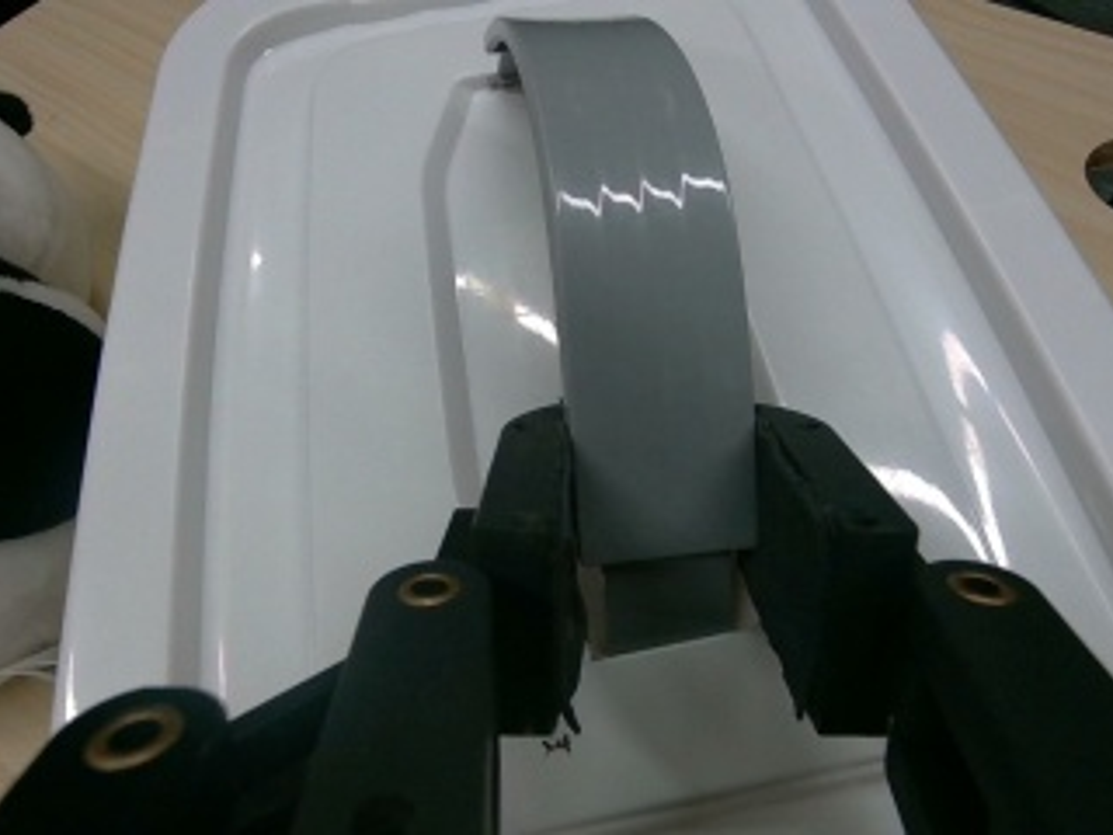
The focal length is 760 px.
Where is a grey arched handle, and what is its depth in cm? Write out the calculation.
Pixel: (641, 234)
Edge pixels: (559, 296), (737, 262)
Size in pixels = sqrt((737 - 559)**2 + (296 - 262)**2) = 181 px
Real size ~ 2.4 cm
Depth = focal length * real size / size in pixels = 760 * 2.4 / 181 = 10.1 cm
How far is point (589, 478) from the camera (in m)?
0.10
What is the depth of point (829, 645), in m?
0.08
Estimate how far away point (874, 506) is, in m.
0.08
